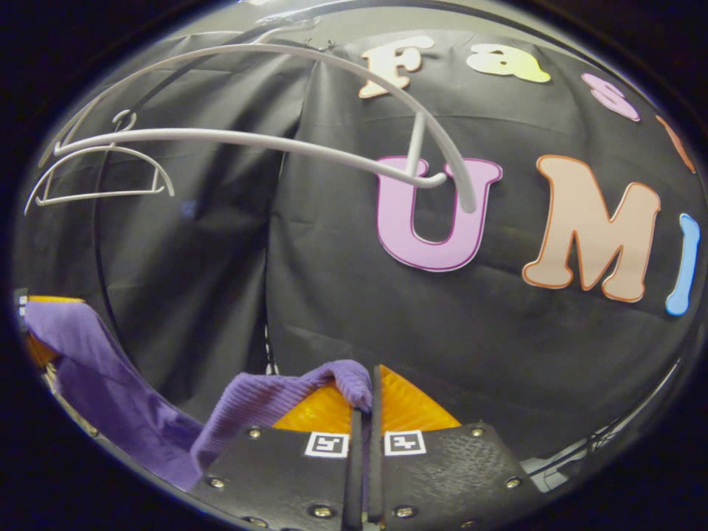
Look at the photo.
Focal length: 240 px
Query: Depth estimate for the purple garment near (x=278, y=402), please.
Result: The depth is 10.7 centimeters.
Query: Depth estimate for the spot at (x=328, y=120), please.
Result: The depth is 61.0 centimeters.
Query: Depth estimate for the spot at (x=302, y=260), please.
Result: The depth is 66.4 centimeters.
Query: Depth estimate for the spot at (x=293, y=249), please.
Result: The depth is 67.7 centimeters.
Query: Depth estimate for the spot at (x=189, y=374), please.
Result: The depth is 53.2 centimeters.
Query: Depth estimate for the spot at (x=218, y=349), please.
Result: The depth is 60.5 centimeters.
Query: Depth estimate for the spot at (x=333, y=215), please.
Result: About 60.4 centimeters.
